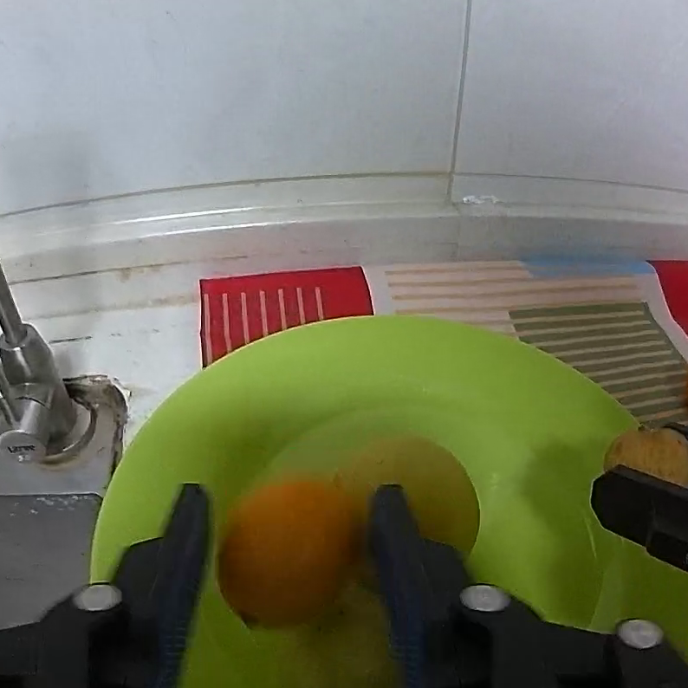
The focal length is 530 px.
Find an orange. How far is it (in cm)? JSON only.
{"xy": [288, 551], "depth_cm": 9.6}
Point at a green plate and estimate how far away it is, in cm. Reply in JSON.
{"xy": [298, 398], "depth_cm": 21.8}
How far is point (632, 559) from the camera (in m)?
0.156
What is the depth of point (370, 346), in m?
0.234
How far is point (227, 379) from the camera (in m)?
0.217
